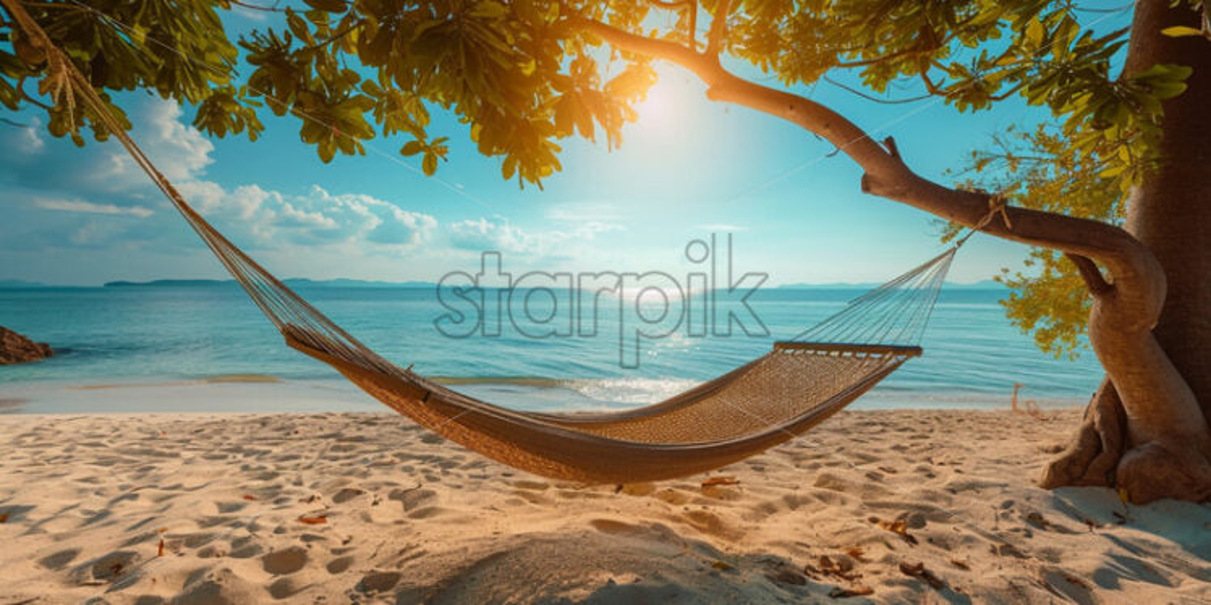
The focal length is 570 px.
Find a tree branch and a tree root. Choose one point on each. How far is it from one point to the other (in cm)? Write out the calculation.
Tree branch: at (899, 172), depth: about 225.9 cm
Tree root: at (1092, 445), depth: about 270.8 cm
Offset in the image plane: about 166.6 cm
Depth offset = 270.8 - 225.9 = 44.9 cm
Straight-line distance = sqrt(offset in the image plane^2 + depth offset^2) = sqrt(166.6^2 + 44.9^2) = 172.5 cm
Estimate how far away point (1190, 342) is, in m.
2.62
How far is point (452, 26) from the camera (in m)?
1.71
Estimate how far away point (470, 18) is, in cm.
168.3
